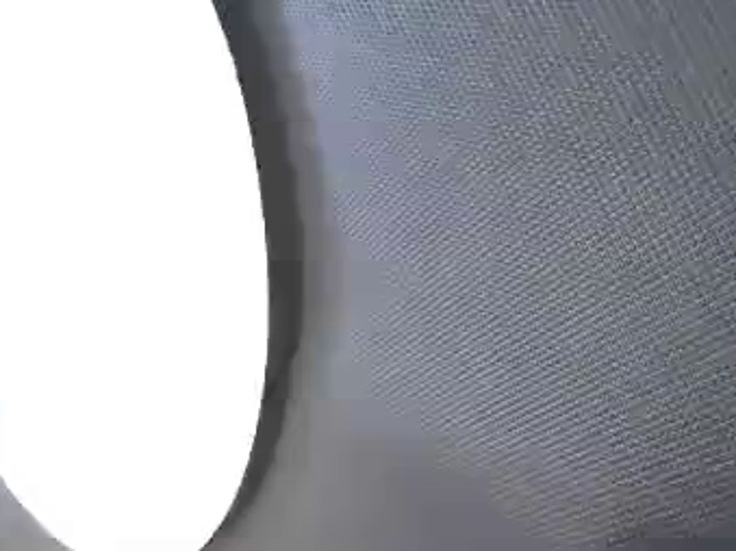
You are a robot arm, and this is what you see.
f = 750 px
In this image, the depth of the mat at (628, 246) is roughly 10.4 centimeters.
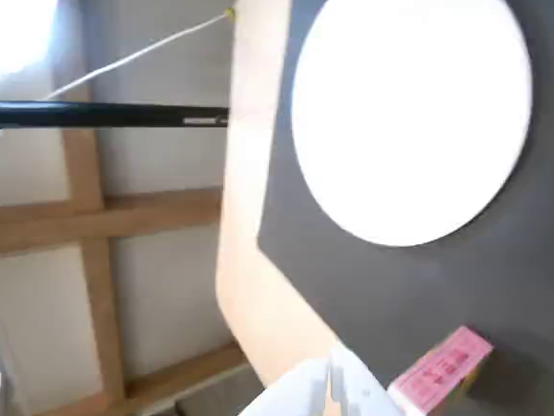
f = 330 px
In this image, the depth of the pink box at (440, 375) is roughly 18.6 centimeters.
